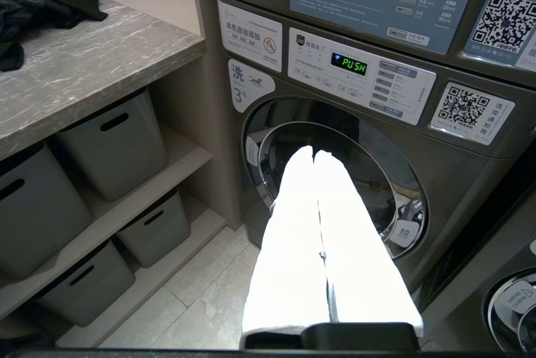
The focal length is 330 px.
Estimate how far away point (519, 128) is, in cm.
49.0
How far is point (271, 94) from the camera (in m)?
0.750
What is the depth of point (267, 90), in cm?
74.9
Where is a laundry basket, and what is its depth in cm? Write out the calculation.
Position in the image: (112, 142)
Edge pixels: (81, 169), (158, 129)
Apparent size = sqrt((158 - 81)^2 + (169 - 129)^2) = 87 px
Physical size ≈ 23.0 cm
Depth = focal length * physical size / apparent size = 330 * 23.0 / 87 = 87.2 cm
